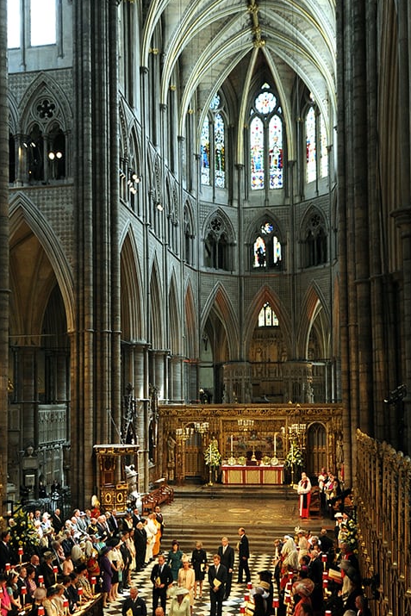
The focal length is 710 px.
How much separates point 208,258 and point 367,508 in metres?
35.5

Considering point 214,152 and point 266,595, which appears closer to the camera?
point 266,595

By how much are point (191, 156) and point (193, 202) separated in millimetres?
2805

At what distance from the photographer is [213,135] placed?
4774 centimetres

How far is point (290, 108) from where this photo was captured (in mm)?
47020

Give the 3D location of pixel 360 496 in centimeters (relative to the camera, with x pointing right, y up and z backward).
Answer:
(325, -395, -1472)

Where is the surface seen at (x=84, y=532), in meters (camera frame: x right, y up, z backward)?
(-3.02, -5.61, -17.27)

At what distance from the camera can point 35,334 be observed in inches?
1199

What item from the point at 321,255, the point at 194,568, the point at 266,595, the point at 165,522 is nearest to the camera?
the point at 266,595

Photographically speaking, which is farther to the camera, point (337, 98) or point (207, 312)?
point (207, 312)

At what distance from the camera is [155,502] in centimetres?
2478

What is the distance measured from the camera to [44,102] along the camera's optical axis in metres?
26.9

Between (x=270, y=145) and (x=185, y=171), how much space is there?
7.07 metres

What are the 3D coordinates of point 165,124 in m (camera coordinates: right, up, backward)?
(-2.15, 9.53, -38.73)

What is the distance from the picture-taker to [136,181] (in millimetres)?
26741

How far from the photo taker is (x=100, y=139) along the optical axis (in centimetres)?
2647

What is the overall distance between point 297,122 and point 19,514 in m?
36.1

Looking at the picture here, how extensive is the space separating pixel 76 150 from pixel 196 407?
12.5 metres

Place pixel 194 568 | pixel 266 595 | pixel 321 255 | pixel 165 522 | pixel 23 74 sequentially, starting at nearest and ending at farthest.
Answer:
pixel 266 595
pixel 194 568
pixel 165 522
pixel 23 74
pixel 321 255

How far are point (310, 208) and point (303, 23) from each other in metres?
10.4

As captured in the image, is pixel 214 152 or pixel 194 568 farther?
pixel 214 152

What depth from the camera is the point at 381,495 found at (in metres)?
9.71

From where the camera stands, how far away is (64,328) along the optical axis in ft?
120
